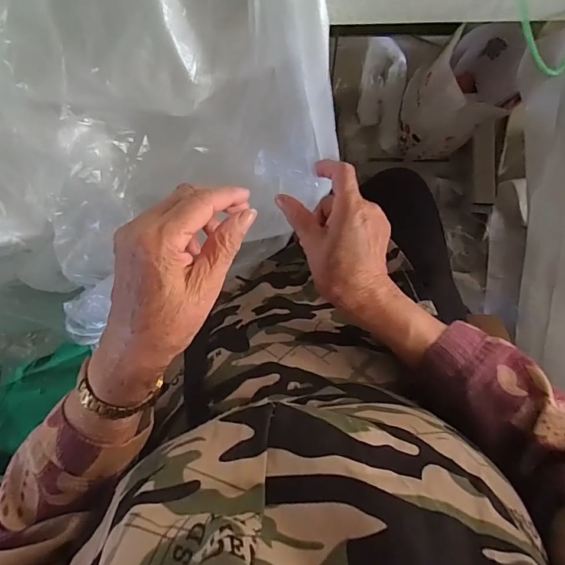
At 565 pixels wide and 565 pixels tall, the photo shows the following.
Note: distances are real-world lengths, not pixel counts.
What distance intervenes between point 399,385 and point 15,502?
290 millimetres

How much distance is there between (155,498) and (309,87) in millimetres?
301

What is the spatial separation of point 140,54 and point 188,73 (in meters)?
0.04

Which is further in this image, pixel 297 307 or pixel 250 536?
pixel 297 307

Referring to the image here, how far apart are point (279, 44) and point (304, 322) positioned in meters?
0.24

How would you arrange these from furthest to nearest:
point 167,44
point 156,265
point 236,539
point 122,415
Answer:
1. point 167,44
2. point 122,415
3. point 156,265
4. point 236,539

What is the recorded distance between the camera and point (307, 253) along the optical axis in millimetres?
359

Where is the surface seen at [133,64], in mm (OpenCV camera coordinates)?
(-125, -183, 335)

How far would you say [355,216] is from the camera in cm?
33.2

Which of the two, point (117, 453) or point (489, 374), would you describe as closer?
point (117, 453)

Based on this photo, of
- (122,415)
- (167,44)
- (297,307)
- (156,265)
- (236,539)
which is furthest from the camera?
(297,307)

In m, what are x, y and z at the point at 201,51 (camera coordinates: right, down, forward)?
(-0.068, -0.193, 0.335)

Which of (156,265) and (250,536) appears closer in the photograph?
(250,536)

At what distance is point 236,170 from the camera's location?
1.331 feet

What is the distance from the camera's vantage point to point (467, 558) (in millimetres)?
187

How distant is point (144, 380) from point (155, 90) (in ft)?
0.80

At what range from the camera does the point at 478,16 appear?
313 mm

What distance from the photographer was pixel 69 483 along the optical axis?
0.29 meters

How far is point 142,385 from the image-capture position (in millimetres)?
275

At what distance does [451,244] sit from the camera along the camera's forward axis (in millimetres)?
987

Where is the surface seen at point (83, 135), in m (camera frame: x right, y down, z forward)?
(-0.180, -0.134, 0.368)

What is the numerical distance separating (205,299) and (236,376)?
0.393 ft

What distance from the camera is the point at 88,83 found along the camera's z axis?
342 mm
